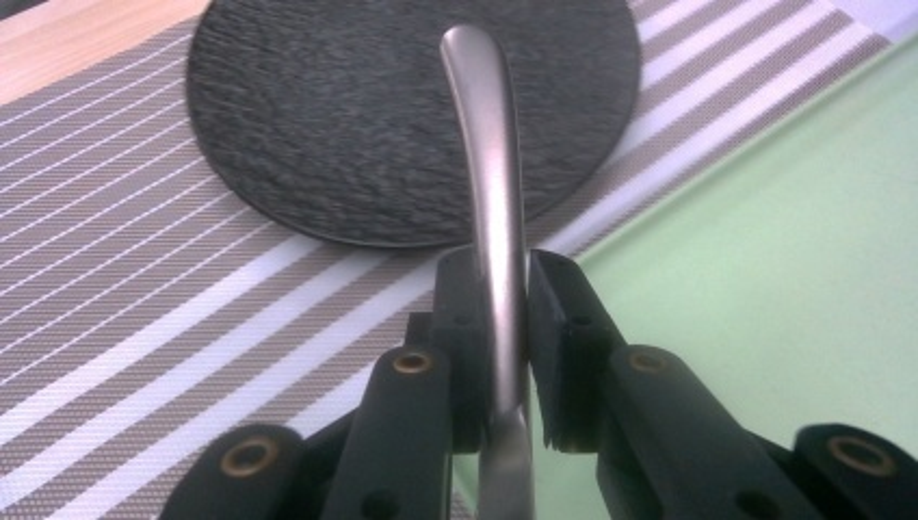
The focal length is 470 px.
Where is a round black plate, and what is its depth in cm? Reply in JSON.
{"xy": [325, 124], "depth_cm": 20.9}
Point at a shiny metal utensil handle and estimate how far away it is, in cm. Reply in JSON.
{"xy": [470, 48], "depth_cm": 11.0}
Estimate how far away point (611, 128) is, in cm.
19.8
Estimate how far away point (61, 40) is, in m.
0.280
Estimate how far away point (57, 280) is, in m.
0.199
